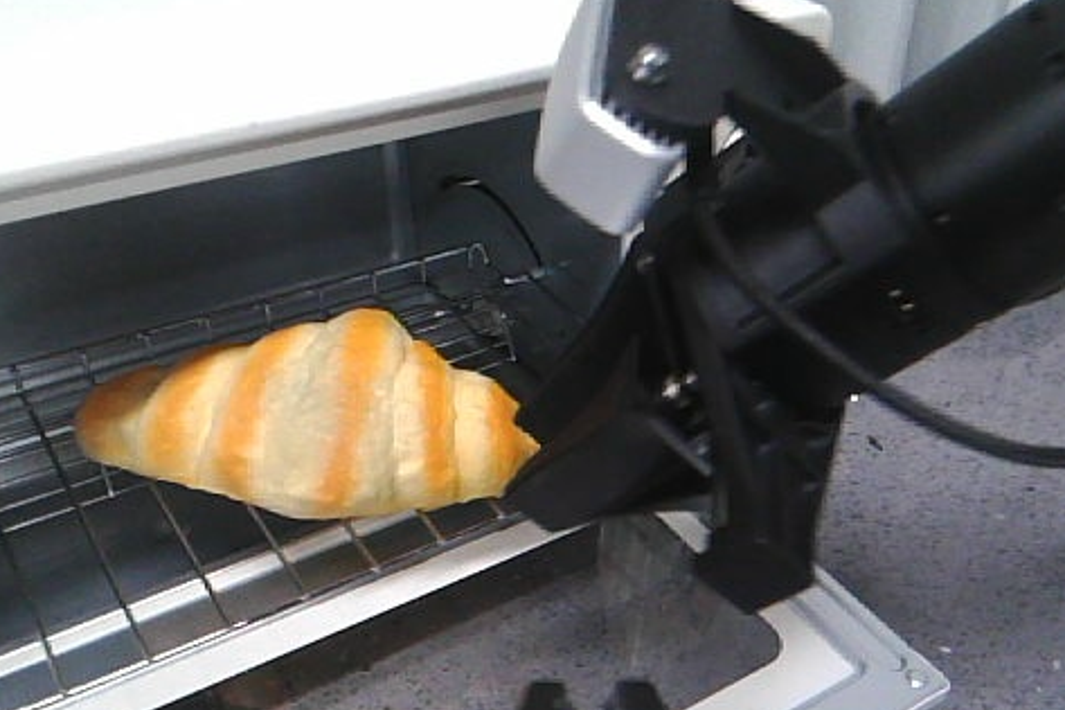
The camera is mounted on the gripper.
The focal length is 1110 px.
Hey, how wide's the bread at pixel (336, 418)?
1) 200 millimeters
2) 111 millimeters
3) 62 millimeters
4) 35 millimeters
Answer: 3
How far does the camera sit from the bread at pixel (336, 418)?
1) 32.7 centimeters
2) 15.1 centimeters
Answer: 1
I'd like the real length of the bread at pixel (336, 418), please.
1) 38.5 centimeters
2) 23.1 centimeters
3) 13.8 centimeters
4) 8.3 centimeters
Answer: 3
